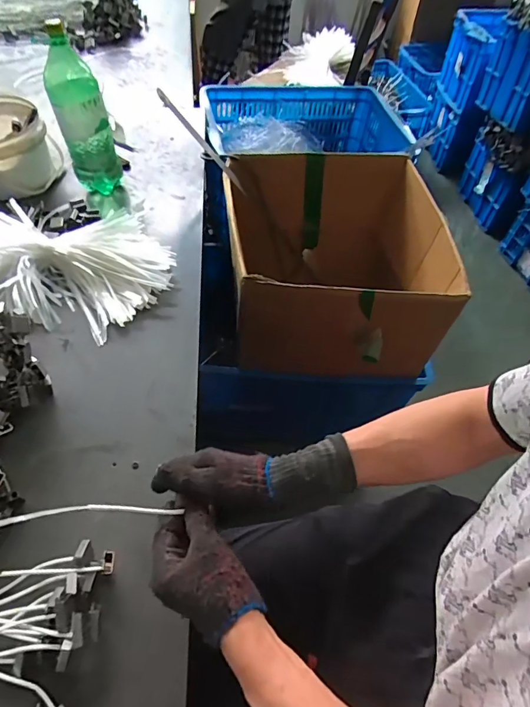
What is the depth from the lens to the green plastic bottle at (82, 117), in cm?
88.9
